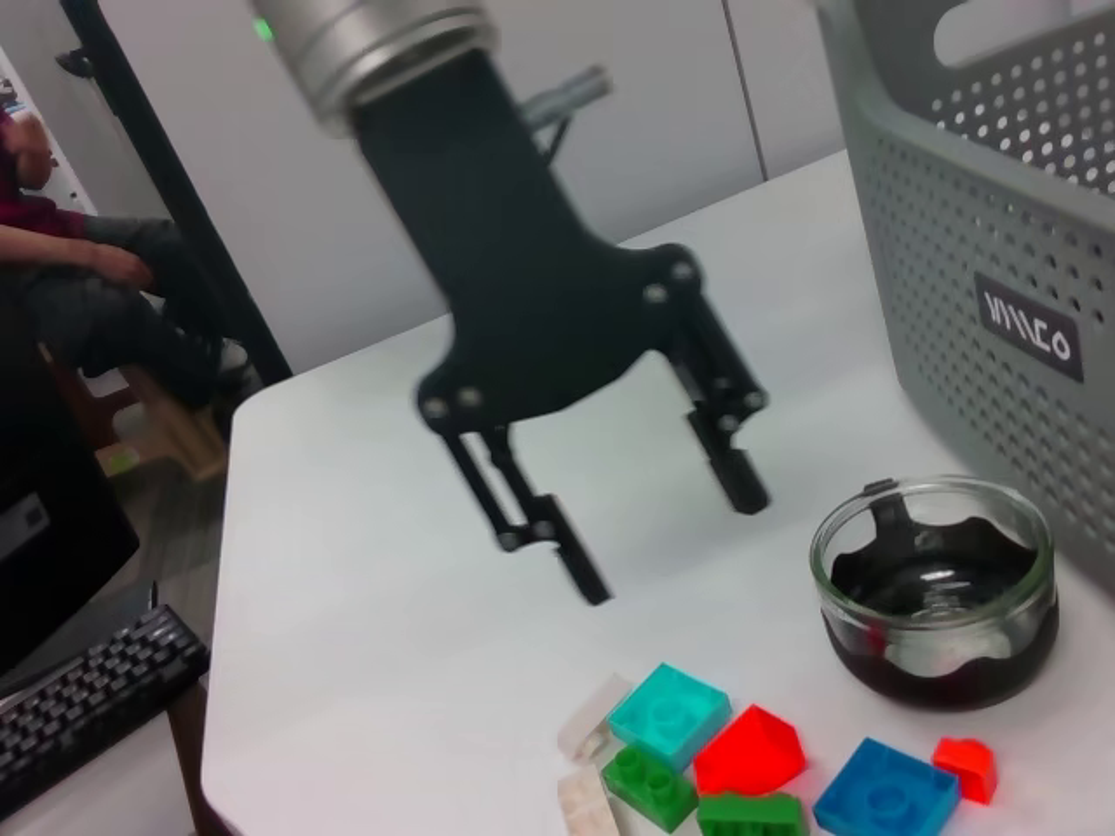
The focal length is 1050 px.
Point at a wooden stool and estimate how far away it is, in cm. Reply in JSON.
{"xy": [180, 434], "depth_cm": 222.2}
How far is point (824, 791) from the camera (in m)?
0.320
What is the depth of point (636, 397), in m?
0.571
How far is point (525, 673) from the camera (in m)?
0.422
